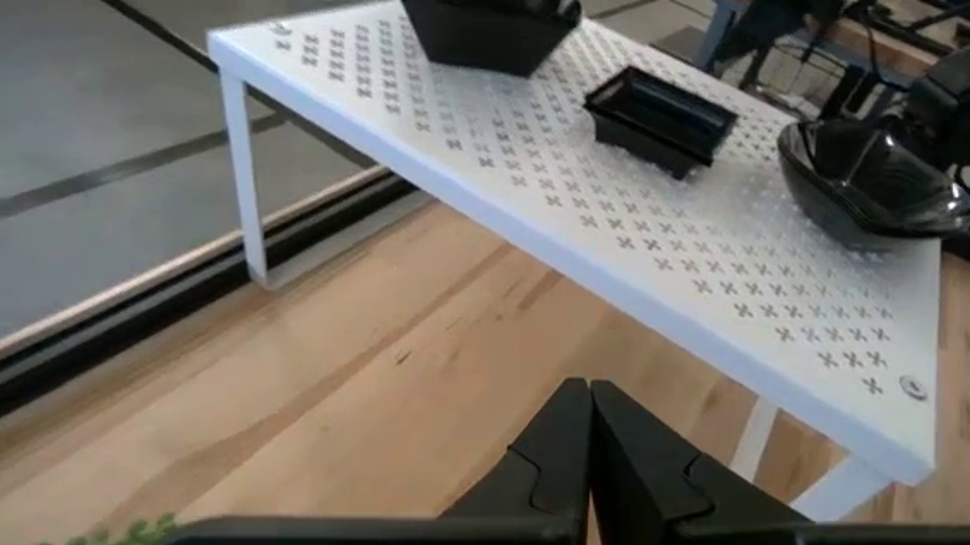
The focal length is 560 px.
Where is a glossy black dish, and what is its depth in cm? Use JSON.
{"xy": [665, 131], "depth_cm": 25.9}
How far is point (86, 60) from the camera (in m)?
1.86
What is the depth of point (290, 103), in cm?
22.8
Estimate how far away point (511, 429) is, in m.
0.32
